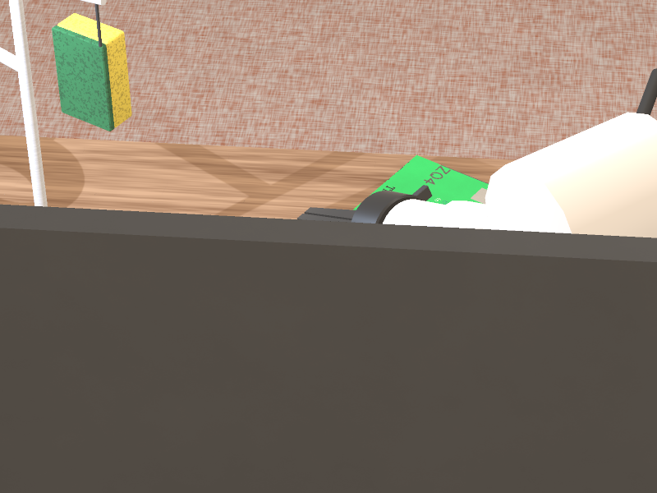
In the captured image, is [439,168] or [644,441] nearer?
[644,441]

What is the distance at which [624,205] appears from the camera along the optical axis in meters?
1.23

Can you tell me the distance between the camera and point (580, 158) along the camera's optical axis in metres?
1.23

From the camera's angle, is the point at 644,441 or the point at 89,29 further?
the point at 89,29

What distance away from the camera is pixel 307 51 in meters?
3.49

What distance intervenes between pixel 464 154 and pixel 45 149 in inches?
47.27

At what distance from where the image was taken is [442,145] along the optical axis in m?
3.27

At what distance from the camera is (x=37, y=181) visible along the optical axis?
6.142 feet

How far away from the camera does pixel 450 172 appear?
6.847 ft

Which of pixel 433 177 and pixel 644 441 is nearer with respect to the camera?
pixel 644 441

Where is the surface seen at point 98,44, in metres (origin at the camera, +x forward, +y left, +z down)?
(1.726, 0.188, -0.165)

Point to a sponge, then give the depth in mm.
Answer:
(92, 71), 1750 mm

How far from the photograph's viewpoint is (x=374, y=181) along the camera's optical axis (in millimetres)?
2114

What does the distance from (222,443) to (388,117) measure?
2199mm

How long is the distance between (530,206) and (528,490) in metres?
0.17

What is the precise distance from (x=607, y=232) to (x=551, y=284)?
15.5 centimetres

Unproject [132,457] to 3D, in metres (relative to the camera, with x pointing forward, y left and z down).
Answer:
(1.180, 0.110, 0.118)

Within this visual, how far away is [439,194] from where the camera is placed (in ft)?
6.75
